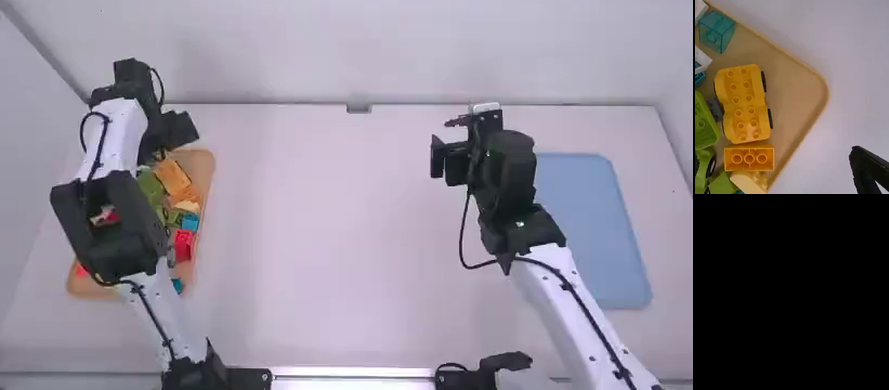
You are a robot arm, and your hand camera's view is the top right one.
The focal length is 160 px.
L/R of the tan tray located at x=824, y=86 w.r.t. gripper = right
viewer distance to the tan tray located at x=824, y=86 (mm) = 219
